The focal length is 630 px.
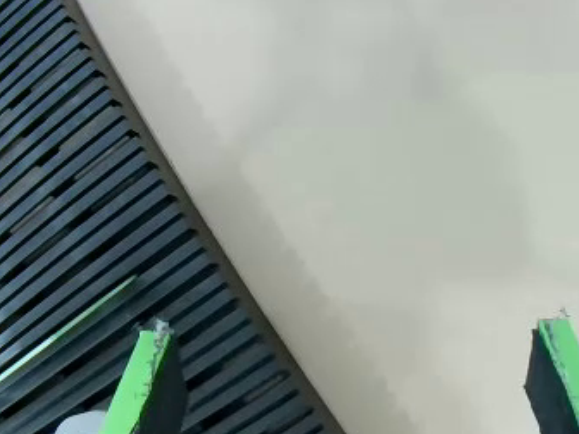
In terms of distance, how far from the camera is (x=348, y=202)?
250 mm

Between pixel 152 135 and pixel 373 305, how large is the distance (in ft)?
0.39

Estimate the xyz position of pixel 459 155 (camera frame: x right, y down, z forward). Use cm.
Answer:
(6.7, -2.4, 24.1)

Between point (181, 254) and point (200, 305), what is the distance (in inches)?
0.84

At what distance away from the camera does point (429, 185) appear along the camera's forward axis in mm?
243

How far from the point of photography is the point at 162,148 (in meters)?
0.27

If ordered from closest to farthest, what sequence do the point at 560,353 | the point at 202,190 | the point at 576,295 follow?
the point at 560,353, the point at 576,295, the point at 202,190

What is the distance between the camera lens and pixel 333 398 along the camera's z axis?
247 mm

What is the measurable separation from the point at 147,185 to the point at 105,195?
1.9cm

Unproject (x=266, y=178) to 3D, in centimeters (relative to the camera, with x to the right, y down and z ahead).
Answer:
(-1.0, -1.6, 25.7)

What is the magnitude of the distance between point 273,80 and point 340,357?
0.386ft

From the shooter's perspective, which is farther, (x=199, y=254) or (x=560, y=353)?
(x=199, y=254)

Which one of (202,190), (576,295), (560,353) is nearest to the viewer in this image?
(560,353)

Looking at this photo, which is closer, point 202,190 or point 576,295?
point 576,295

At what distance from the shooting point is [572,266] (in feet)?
0.75

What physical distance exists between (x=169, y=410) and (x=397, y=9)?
19.0cm

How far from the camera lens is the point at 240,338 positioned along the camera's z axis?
0.24 m

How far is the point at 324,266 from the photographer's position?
9.86 inches

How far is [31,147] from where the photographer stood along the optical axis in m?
0.26

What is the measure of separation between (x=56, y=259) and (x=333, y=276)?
4.57 inches

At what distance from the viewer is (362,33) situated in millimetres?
252

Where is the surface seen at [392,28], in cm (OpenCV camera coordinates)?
(4.2, -7.8, 24.9)

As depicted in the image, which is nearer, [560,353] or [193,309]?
[560,353]
